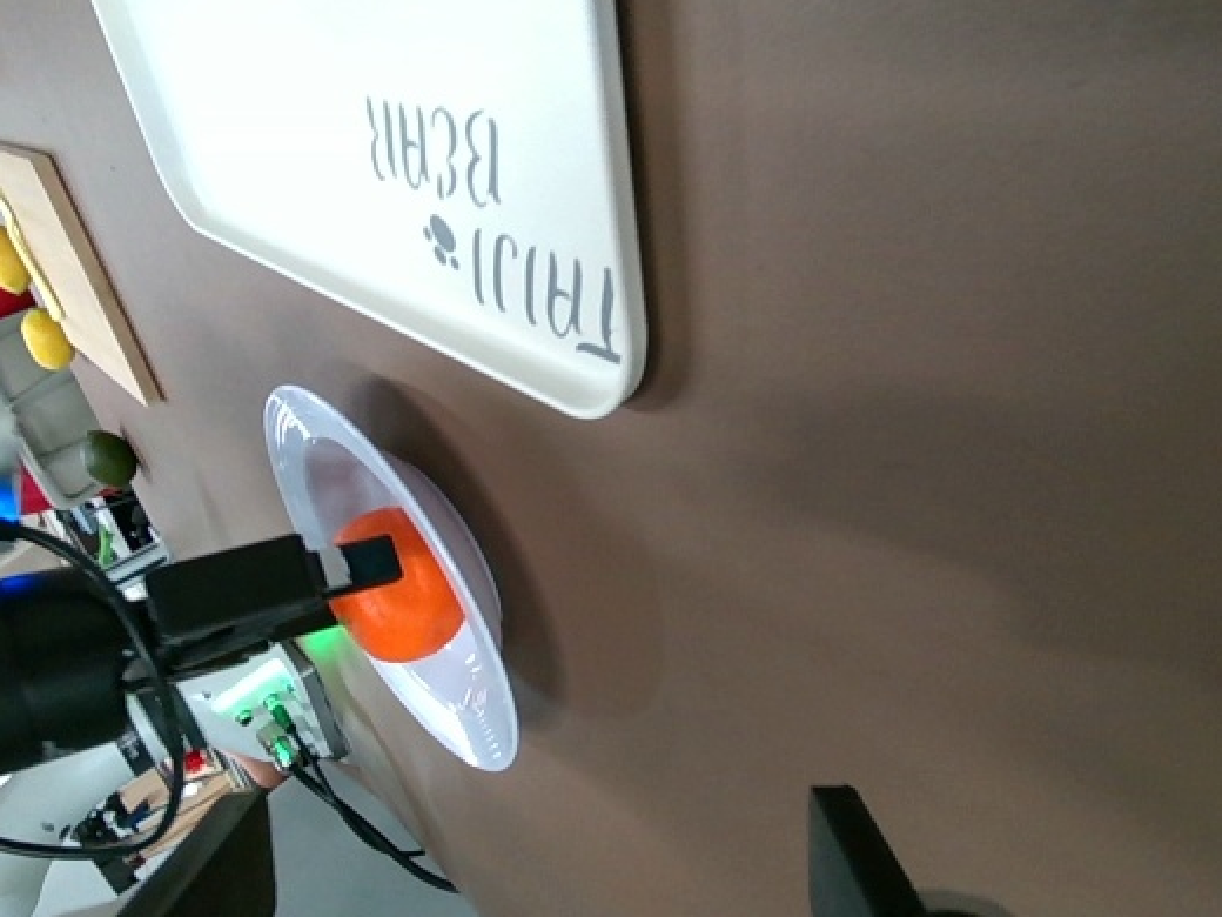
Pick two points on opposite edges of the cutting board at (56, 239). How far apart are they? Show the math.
Real size ≈ 25.5 cm
Edges: (7, 145), (140, 401)
Apparent size = √((140 − 7)² + (401 − 145)²) = 288 px
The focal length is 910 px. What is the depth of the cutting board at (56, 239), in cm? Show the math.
Distance = focal length × real size ÷ apparent size = 910 × 25.5 ÷ 288 = 80.6 cm
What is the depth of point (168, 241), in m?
0.60
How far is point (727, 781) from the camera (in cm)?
34.6
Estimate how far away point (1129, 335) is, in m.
0.15
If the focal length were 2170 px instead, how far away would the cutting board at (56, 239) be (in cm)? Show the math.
Distance = focal length × real size ÷ apparent size = 2170 × 25.5 ÷ 288 = 192.1 cm
